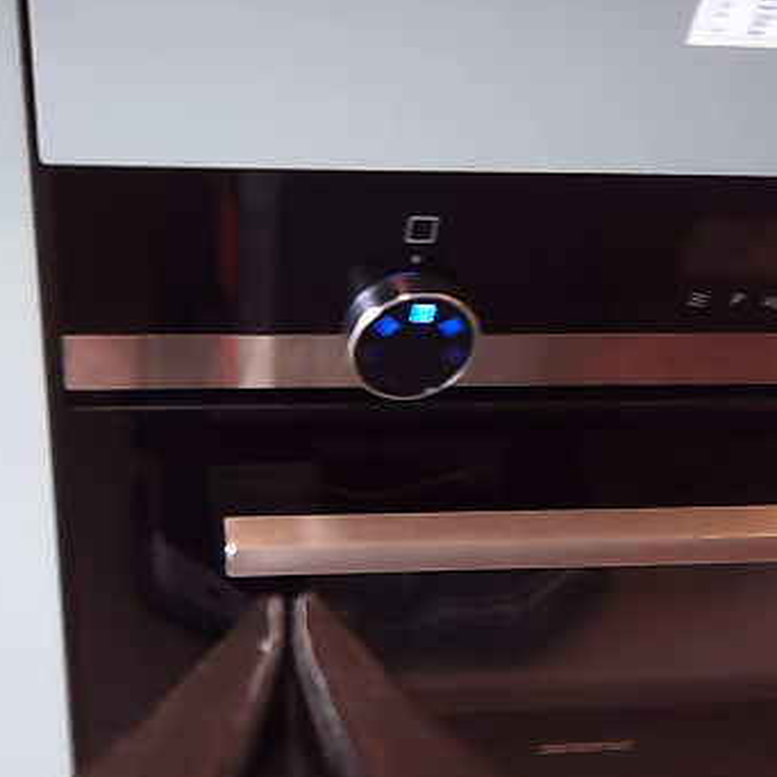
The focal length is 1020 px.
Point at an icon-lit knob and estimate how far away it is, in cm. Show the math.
Location: (414, 344)
Endpoints: (351, 365), (467, 307)
Apparent span = sqrt((467 - 351)^2 + (365 - 307)^2) = 130 px
True span ≈ 4.4 cm
Depth = focal length * true span / apparent span = 1020 * 4.4 / 130 = 34.5 cm
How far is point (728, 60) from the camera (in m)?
0.307
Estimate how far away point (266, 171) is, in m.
0.314
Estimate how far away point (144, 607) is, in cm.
43.0
